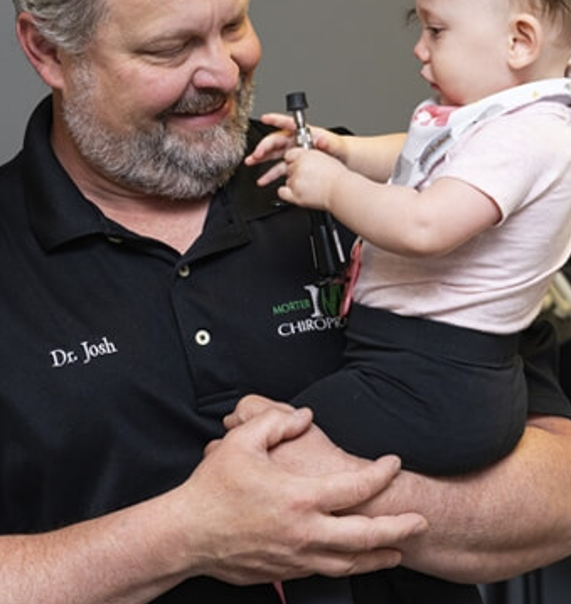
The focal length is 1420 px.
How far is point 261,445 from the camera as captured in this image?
1416mm

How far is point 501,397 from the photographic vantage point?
148 cm

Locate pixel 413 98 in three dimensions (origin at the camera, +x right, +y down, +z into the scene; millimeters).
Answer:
(273, -434, 3011)

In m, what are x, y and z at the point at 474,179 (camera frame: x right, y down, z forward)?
(0.18, -0.12, 1.37)

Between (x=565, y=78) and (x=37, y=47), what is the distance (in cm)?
67

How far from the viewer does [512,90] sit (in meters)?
1.43

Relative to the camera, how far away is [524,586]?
10.3 ft

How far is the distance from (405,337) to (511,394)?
0.13 meters

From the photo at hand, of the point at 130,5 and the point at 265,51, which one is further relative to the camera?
the point at 265,51

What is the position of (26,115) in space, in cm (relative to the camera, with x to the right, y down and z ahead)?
(-51, -37, 277)

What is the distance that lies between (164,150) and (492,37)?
1.36 ft

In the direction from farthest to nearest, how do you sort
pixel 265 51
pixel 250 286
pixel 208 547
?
pixel 265 51 → pixel 250 286 → pixel 208 547

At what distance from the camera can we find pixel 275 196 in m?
1.75

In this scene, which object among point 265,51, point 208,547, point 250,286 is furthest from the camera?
point 265,51

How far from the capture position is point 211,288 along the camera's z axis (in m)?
1.65

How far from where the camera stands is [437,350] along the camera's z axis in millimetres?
1445

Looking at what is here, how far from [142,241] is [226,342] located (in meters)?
0.15

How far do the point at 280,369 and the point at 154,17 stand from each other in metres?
0.43

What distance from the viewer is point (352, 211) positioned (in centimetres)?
140

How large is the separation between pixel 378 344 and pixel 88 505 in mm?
381

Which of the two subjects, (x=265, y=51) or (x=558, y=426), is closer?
(x=558, y=426)

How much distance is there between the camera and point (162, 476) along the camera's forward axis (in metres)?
1.60

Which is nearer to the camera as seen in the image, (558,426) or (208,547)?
(208,547)
